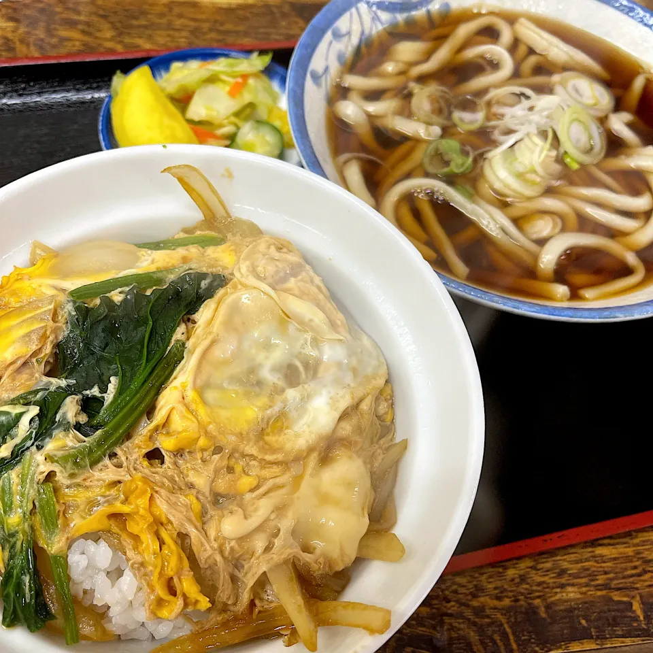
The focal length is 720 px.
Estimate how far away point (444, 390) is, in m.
0.230
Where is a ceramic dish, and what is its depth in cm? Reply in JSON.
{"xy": [190, 56], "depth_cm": 34.9}
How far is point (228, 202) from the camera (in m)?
0.252
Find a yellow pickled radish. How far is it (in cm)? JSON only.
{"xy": [146, 113], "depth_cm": 31.6}
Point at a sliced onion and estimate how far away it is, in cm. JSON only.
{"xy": [211, 203], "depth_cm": 24.8}
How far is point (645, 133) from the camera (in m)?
0.332
